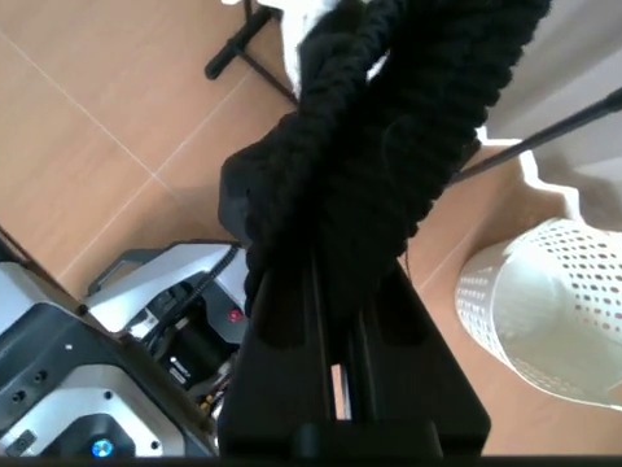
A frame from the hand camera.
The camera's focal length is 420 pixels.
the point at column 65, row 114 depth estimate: 125 cm
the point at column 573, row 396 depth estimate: 93 cm
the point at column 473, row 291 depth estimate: 109 cm
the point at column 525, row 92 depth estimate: 100 cm
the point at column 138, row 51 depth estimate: 128 cm
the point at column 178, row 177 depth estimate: 126 cm
